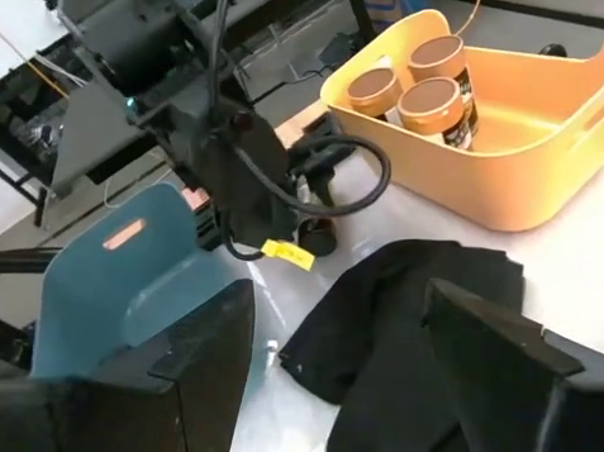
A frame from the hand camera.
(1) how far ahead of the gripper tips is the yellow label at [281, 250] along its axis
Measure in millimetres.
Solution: About 211 millimetres.
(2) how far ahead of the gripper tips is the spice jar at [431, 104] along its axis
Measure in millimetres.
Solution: About 297 millimetres.
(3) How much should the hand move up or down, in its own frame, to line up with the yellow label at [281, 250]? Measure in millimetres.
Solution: Down by 82 millimetres.
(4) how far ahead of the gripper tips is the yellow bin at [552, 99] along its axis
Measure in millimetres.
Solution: About 345 millimetres.
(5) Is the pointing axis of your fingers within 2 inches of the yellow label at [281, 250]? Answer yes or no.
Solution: No.
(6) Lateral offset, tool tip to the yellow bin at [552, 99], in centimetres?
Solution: Right by 24.3 centimetres.
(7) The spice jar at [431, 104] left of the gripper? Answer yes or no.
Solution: No.
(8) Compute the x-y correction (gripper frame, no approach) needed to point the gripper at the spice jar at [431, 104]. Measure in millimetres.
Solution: Right by 104 millimetres and up by 27 millimetres.
